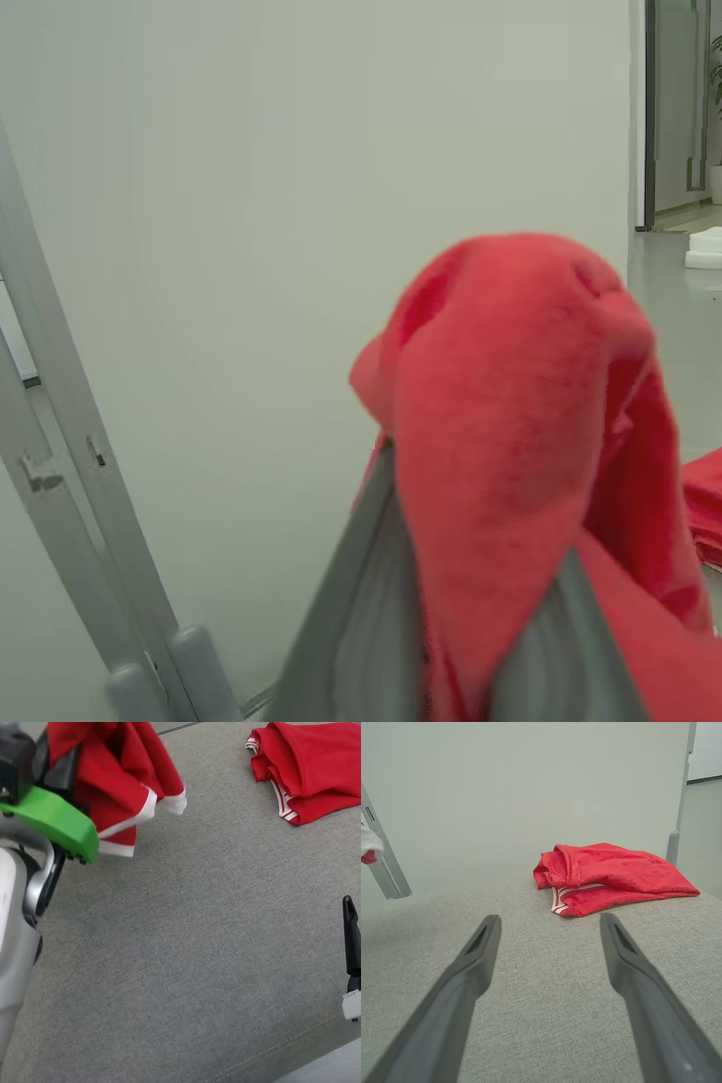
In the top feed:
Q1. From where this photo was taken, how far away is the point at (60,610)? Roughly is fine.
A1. approx. 54 centimetres

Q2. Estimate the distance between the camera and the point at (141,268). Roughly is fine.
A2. approx. 51 centimetres

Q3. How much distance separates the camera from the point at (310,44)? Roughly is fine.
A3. approx. 54 centimetres

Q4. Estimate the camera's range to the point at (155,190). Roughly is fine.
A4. approx. 50 centimetres

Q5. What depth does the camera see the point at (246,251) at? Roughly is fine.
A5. approx. 56 centimetres

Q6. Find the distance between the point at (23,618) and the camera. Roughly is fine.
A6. approx. 52 centimetres

